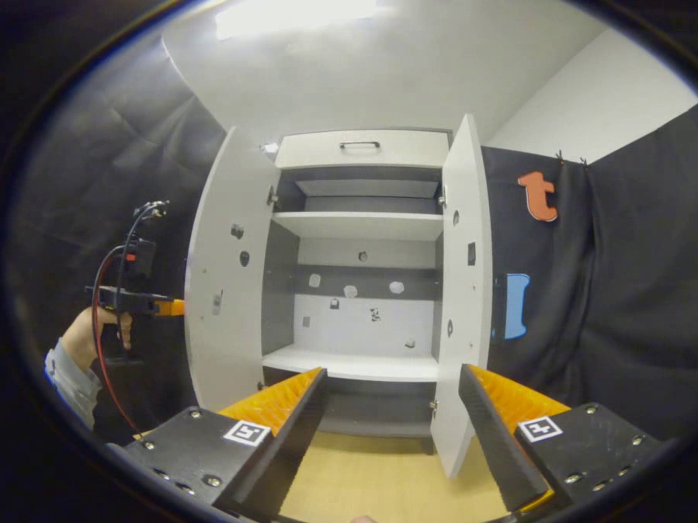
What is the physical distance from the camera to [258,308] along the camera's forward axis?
2.158ft

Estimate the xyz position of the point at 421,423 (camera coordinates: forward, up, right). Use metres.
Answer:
(0.635, -0.611, 0.211)

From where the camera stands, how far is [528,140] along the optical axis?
145.4 centimetres

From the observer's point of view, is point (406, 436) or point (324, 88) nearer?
point (406, 436)

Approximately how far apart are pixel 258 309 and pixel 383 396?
1.947ft

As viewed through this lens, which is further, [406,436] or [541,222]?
[541,222]

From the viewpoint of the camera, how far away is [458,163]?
44.3 cm

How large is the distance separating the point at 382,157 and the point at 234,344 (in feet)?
2.202

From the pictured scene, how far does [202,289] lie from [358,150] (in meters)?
0.564

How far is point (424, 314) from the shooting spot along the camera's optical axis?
0.848m

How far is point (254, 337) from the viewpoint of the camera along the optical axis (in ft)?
2.049

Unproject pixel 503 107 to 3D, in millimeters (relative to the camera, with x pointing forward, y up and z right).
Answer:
(1635, 1766, 1411)

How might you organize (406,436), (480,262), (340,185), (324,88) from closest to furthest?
(480,262), (406,436), (340,185), (324,88)

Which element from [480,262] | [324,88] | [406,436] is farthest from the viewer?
[324,88]

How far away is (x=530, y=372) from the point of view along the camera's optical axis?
0.780 metres

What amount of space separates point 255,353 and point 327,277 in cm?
42.6

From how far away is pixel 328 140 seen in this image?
2.219ft

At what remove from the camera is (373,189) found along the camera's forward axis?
828mm

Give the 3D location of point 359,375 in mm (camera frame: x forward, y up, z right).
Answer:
(599, -342, 16)

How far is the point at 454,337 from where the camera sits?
42.4cm

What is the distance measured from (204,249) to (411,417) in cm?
83.4

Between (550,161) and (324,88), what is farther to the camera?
(324,88)

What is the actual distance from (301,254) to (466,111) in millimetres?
2304
